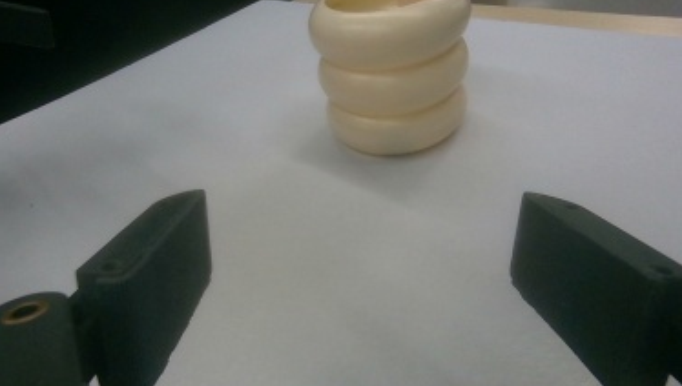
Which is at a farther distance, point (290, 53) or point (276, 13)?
point (276, 13)

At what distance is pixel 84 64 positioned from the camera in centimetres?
73.2

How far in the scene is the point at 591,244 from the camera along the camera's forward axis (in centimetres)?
7.4

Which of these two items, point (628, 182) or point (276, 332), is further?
point (628, 182)

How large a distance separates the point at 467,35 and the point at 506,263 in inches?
11.73

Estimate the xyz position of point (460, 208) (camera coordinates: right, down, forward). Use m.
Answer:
(0.070, 0.009, 0.238)

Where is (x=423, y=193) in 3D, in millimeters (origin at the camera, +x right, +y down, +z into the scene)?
(52, 0, 252)

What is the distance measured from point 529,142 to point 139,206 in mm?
282

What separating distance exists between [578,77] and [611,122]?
0.223 feet

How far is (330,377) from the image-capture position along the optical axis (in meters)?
0.176

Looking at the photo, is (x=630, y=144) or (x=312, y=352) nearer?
(x=312, y=352)

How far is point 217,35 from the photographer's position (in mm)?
548

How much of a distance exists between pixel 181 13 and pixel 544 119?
0.842 m

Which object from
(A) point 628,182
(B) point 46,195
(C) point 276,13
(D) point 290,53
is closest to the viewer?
(A) point 628,182

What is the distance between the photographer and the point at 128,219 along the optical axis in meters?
0.278

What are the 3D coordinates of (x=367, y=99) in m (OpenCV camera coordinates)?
(0.017, -0.060, 0.253)

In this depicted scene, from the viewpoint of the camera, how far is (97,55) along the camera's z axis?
29.34 inches

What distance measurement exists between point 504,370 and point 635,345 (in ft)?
0.367

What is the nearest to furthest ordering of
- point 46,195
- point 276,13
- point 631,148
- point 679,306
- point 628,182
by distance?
point 679,306 → point 628,182 → point 631,148 → point 46,195 → point 276,13

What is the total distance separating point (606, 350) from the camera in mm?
73

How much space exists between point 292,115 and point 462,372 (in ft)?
0.821

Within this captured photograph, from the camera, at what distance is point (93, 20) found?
2.380 ft

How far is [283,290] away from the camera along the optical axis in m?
0.213
